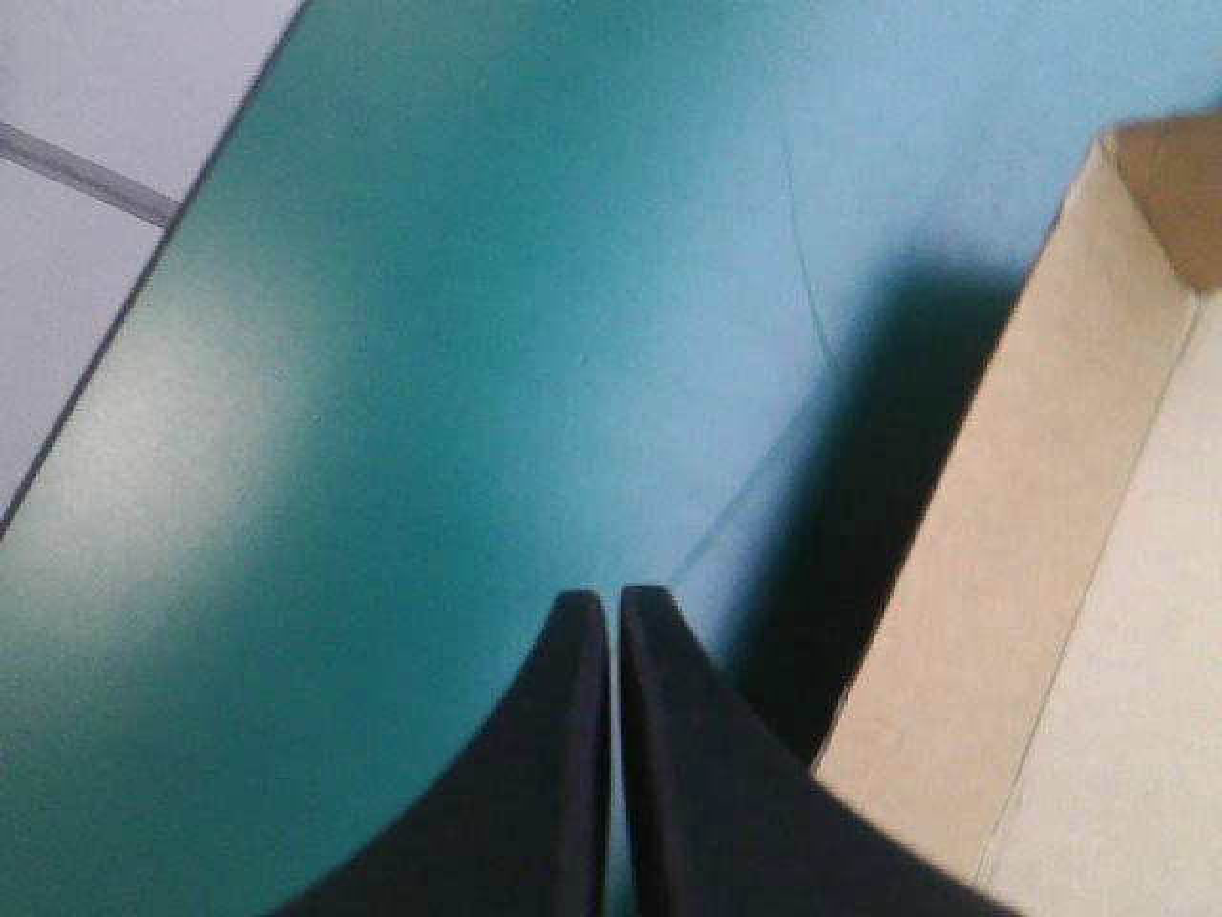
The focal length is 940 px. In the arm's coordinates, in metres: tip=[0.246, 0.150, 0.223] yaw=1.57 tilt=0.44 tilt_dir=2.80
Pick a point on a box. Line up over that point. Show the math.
Box: at (1028, 730)
Spot straight below the gripper: (527, 551)
Error right in the picture: about 0.150 m
Error up in the picture: about -0.061 m
Picture right, in the arm's axes = (cos(yaw), sin(yaw)) = (cos(1.57), sin(1.57)) = (0.001, 1.000)
Picture up, in the arm's axes = (-sin(yaw), cos(yaw)) = (-1.000, 0.001)
Move = error right * picture right + error up * picture up = 0.150 * (0.001, 1.000) + (-0.061) * (-1.000, 0.001) = (0.061, 0.150) m
Target = tip + move = (0.246, 0.150) + (0.061, 0.150) = (0.307, 0.300) m
Length of the move = sqrt(0.061^2 + 0.150^2) = 0.162 m
Already lined up (within 0.02 m)? 0.162 >= 0.02, so no
